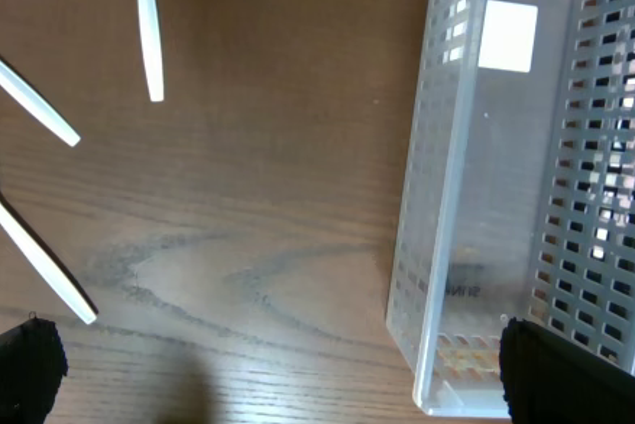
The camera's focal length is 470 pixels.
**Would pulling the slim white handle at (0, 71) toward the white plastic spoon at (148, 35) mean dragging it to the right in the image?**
yes

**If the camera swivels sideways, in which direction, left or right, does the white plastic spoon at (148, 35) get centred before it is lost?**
left

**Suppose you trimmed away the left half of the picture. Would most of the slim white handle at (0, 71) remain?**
no

